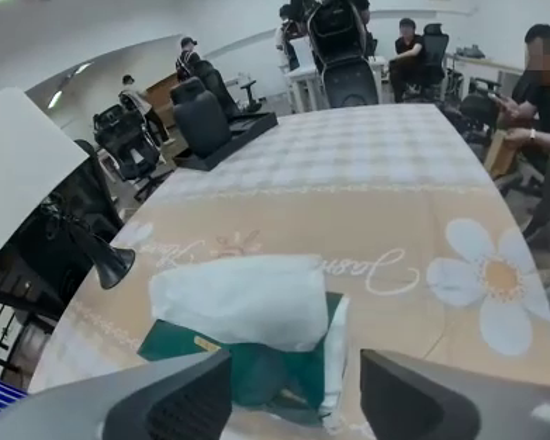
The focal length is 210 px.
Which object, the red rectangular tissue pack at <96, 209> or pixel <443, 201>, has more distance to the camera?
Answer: I can't spot any red rectangular tissue pack.
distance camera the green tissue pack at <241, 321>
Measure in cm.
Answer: 9.8 cm.
